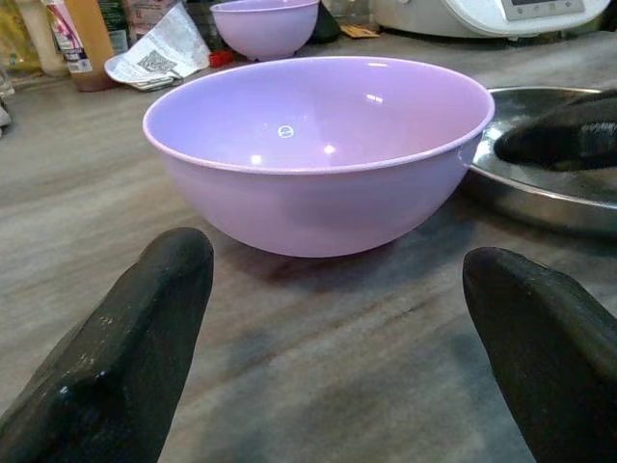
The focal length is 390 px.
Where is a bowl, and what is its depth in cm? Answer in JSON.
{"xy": [324, 156], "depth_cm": 22.4}
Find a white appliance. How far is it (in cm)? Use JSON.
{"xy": [450, 18], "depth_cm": 48.0}
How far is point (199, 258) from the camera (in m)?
0.088
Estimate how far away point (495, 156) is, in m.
0.234
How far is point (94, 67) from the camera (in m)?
0.428
